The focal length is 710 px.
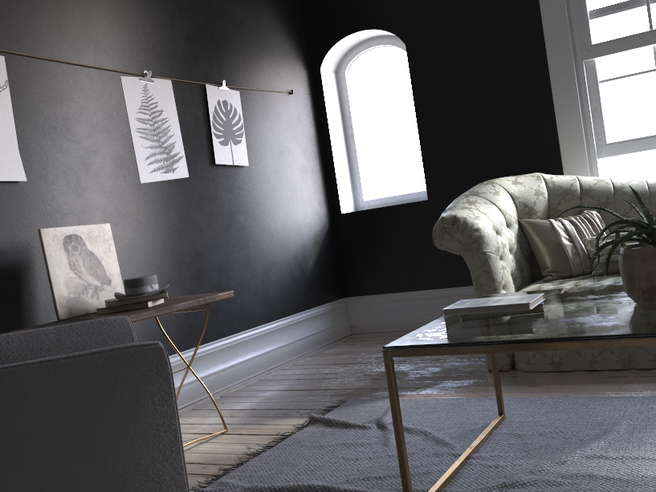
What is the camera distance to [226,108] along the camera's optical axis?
5.18m

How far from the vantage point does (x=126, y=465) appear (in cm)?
123

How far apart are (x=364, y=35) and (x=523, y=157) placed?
1827 mm

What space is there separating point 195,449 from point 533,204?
266 cm

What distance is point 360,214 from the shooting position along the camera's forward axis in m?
6.29

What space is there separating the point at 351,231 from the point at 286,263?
916 millimetres

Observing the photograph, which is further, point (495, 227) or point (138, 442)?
point (495, 227)

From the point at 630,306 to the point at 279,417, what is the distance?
6.75ft

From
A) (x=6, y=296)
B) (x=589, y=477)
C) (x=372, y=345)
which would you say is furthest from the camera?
(x=372, y=345)

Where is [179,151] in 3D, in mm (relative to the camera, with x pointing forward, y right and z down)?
(4686, -981, -626)

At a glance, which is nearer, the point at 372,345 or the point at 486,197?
the point at 486,197

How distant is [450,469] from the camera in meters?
2.58

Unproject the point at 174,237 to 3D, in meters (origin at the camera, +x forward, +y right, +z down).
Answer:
(4.55, -0.98, -0.05)

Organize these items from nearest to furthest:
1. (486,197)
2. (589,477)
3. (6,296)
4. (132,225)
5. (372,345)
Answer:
(589,477), (6,296), (132,225), (486,197), (372,345)

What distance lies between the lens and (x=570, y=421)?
301 cm

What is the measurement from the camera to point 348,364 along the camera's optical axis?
499 centimetres

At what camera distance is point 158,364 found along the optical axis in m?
1.26

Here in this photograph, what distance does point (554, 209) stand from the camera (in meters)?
4.75

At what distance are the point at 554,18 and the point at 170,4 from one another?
109 inches

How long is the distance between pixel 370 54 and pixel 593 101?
6.91ft

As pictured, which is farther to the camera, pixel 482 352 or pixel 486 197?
pixel 486 197

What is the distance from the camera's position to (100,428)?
3.99ft

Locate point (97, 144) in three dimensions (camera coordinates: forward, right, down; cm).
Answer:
(407, -132, -59)
